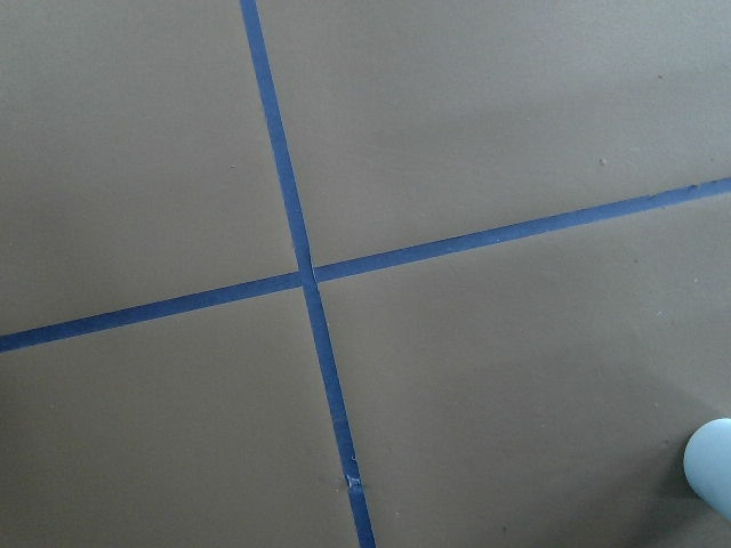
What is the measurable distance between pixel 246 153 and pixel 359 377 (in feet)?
0.53

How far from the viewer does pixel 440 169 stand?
13.65 inches

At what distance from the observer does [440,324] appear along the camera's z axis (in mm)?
344

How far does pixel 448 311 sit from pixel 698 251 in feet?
0.57

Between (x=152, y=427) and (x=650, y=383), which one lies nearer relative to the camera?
(x=152, y=427)

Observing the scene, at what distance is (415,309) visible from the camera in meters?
0.34

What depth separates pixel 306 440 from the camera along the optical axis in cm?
33.6

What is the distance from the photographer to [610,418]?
0.35m

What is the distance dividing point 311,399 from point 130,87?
0.23 m

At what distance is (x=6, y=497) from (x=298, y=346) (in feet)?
0.66

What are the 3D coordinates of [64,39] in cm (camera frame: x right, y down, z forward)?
(-19.0, -15.0, 33.3)

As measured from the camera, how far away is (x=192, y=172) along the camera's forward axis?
336mm

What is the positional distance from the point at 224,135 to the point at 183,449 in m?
0.20

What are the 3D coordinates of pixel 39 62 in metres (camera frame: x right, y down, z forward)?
(-0.205, -0.135, 0.331)

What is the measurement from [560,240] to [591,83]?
0.11 meters

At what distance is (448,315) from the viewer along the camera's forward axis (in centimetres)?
34.4

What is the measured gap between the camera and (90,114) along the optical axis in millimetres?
333

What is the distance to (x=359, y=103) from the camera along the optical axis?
1.129 feet

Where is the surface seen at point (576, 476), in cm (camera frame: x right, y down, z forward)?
(13.7, 13.0, 34.7)
